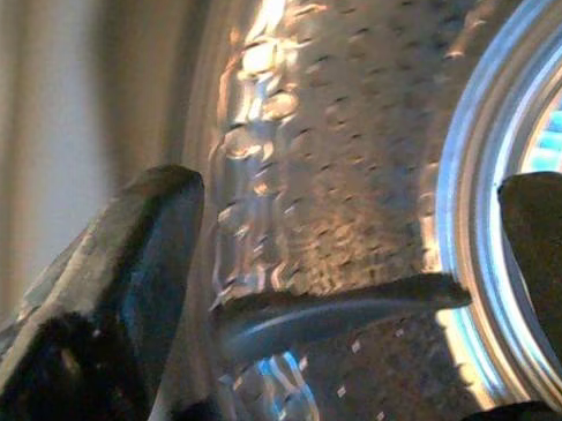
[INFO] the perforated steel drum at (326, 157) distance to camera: 39.3 cm
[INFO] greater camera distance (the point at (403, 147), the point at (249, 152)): The point at (403, 147)
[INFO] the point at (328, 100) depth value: 36.8 cm
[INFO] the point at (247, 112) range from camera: 31.9 cm
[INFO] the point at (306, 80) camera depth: 34.3 cm
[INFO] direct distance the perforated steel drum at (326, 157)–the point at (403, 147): 9.9 cm
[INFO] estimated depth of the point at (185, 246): 9.1 cm
